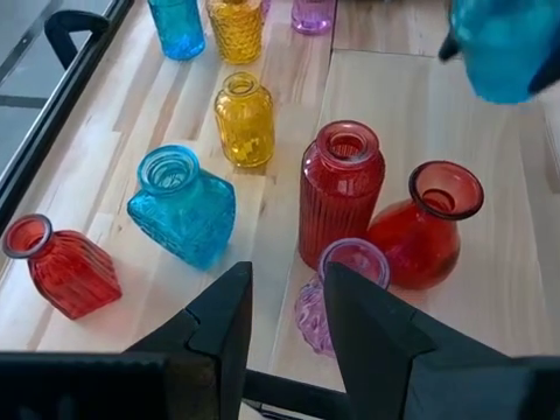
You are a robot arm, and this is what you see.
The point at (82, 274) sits 30.5 cm from the camera.
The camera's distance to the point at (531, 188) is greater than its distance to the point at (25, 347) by 7.7 cm.
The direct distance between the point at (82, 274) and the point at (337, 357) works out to 27.9 cm.
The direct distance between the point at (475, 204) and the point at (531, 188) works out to 23.5 cm.
